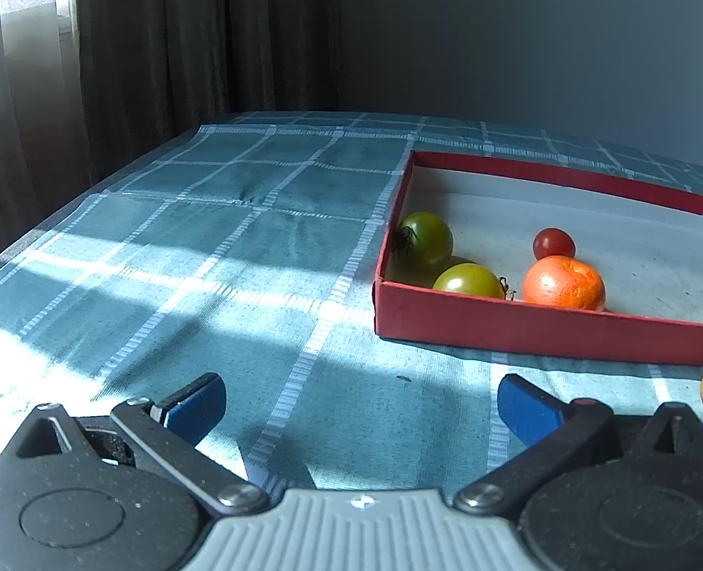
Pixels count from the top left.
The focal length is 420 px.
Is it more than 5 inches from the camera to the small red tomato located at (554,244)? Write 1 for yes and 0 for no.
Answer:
1
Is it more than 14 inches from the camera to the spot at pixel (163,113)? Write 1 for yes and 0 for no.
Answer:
1
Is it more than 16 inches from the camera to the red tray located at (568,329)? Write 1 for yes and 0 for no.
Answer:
0
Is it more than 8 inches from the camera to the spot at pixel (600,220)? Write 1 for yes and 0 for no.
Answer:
1
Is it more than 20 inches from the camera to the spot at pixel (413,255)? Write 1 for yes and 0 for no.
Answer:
0
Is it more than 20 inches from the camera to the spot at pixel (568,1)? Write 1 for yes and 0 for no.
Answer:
1
